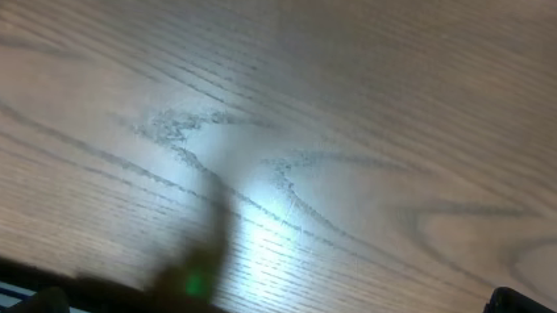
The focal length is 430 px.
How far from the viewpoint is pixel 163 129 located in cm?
32.6

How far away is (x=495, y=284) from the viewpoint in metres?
0.370

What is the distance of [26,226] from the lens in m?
0.363

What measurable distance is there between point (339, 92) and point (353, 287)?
6.89 inches

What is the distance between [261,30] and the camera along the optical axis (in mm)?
297

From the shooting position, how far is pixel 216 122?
323 mm

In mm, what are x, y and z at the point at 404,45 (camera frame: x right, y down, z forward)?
(87, -77, 298)

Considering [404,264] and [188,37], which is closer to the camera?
[188,37]

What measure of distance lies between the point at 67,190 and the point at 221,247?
136 mm

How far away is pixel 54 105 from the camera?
0.322m

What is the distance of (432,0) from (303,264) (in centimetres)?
22.9

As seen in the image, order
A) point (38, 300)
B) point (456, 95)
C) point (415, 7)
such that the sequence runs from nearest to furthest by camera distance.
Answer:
point (38, 300) < point (415, 7) < point (456, 95)

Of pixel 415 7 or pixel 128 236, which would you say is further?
pixel 128 236

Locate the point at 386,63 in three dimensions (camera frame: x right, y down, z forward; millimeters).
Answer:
(76, -65, 303)

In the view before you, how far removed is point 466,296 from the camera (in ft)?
1.232

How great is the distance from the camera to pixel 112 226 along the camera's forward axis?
36.0 centimetres

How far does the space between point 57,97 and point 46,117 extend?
0.019 meters

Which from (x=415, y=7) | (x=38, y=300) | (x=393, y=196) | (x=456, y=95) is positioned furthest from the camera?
(x=393, y=196)

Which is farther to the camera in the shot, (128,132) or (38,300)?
(128,132)

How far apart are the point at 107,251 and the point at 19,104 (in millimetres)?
141

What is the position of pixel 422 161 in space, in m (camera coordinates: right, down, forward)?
(0.110, 0.004, 0.329)

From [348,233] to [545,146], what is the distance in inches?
6.44

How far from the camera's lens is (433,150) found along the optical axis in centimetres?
32.6
